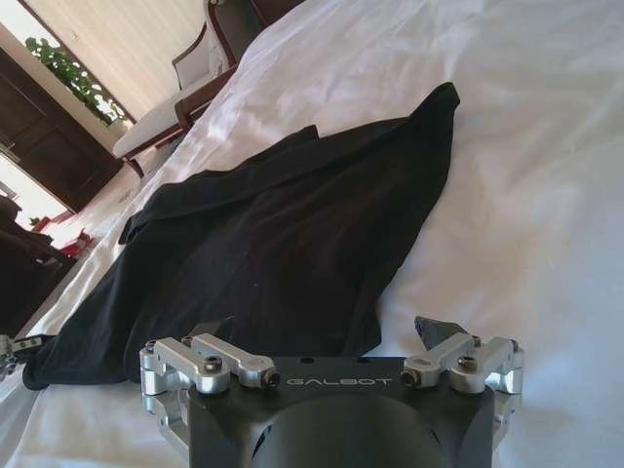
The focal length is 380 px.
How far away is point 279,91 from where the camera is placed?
2.339 feet

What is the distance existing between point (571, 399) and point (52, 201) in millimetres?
5151

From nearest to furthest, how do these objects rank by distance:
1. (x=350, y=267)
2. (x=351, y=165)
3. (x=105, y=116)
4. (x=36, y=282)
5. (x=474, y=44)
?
(x=350, y=267)
(x=351, y=165)
(x=474, y=44)
(x=36, y=282)
(x=105, y=116)

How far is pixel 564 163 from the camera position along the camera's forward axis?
0.802 feet

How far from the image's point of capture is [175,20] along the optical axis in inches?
133.63

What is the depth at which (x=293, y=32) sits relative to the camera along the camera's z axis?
1.042 m

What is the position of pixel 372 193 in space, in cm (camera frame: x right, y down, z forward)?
(5.3, -3.5, 31.1)

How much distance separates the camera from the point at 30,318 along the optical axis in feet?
8.967

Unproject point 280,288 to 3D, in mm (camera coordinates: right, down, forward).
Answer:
(-20, 38, 283)

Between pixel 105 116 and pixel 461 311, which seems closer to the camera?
pixel 461 311

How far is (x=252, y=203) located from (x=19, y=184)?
495.5cm

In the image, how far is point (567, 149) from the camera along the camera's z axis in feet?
0.831

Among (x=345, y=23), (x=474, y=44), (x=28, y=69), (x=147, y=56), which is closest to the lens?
(x=474, y=44)

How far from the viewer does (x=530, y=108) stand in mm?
309

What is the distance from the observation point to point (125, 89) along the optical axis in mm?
3985

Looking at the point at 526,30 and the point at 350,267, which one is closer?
the point at 350,267

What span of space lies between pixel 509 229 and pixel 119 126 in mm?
5673

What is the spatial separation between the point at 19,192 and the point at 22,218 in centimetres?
33.9

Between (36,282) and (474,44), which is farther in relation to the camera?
(36,282)

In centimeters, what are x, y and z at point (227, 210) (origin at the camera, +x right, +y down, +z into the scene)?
(-9.2, -3.1, 44.1)

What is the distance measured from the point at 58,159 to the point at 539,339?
5209 mm

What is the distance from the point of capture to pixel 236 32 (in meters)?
2.792

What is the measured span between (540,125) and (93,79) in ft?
15.412
